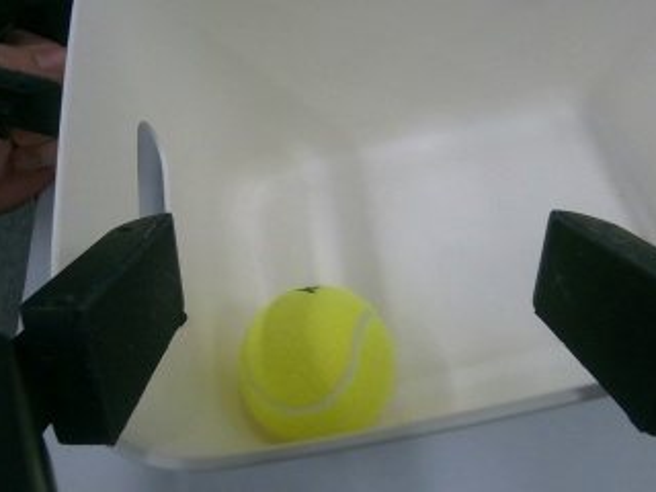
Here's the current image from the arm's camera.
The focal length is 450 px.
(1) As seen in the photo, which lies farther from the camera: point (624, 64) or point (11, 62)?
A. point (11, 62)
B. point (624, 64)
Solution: B
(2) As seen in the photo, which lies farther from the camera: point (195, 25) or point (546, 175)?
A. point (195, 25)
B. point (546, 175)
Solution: B
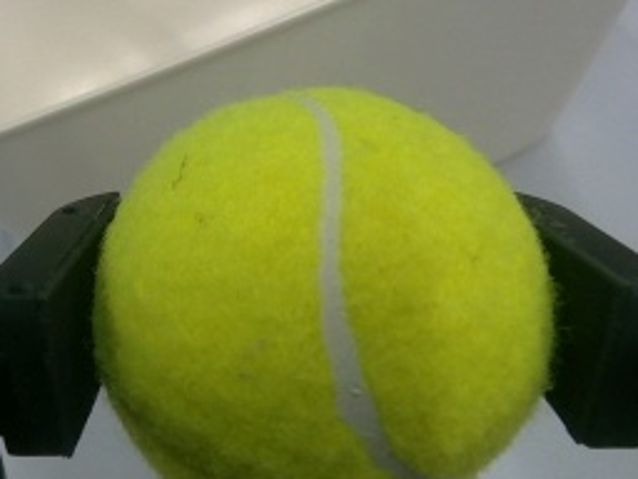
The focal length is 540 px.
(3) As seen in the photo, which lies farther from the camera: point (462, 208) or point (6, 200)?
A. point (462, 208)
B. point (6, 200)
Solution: B
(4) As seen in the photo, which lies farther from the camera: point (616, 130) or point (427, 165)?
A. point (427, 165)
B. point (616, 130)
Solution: B
